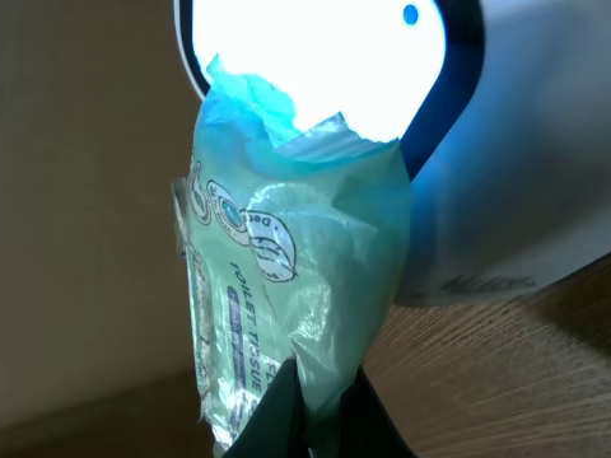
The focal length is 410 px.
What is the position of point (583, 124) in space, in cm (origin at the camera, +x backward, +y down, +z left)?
(-10.7, -2.8, -7.5)

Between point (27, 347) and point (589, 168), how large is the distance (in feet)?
1.802

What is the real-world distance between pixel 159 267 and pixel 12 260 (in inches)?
4.92

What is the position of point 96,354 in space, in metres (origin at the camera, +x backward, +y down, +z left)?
(-0.557, 0.166, 0.276)

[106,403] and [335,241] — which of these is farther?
[106,403]

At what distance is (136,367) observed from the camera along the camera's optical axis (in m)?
0.658

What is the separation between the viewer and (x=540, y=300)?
0.134 m

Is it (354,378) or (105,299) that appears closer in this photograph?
(354,378)

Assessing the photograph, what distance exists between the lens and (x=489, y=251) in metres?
0.146

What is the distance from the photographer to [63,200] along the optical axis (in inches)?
11.32

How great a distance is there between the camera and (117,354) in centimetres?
58.4

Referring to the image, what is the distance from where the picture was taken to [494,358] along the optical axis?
0.519 ft

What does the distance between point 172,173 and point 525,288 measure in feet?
0.805

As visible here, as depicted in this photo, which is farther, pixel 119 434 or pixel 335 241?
pixel 119 434

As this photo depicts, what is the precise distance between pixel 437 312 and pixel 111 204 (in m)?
0.244

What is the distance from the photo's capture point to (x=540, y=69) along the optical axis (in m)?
0.114

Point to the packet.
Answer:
[290,266]

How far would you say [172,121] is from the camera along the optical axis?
0.852ft
